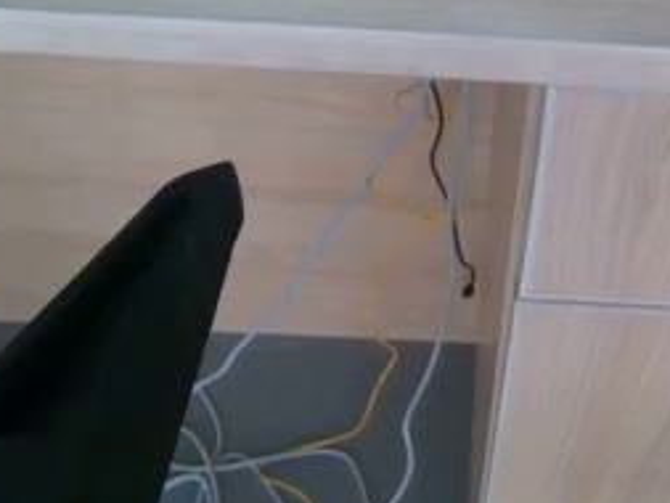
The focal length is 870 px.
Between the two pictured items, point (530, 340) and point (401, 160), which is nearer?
point (530, 340)

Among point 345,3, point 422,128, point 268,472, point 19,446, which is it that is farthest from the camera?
point 268,472

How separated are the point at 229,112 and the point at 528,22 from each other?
742mm

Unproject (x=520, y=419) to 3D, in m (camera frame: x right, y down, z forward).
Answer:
(0.103, 0.093, 0.477)

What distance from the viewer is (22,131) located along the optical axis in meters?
1.059

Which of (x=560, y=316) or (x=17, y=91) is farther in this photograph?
(x=17, y=91)

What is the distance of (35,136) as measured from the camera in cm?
105.9

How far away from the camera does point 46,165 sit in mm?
1097

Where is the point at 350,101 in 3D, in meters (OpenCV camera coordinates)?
(0.020, -0.159, 0.937)

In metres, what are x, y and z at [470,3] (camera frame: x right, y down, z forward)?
(0.043, -0.079, 0.274)

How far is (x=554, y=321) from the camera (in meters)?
0.403

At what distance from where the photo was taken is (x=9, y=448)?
0.086m

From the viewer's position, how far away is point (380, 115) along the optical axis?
0.943 m

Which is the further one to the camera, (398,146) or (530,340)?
(398,146)

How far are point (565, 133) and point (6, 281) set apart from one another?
111.1 cm

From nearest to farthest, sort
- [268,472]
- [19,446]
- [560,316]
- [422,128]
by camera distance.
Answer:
[19,446] < [560,316] < [422,128] < [268,472]

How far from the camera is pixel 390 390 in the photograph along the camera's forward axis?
123.3 centimetres

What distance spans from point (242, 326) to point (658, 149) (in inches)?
41.08

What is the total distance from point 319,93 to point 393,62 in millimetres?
690

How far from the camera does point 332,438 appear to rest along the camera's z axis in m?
1.206

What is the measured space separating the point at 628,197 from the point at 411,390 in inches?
36.25

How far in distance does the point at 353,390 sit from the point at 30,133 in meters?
0.517

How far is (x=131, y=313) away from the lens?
10.3 cm
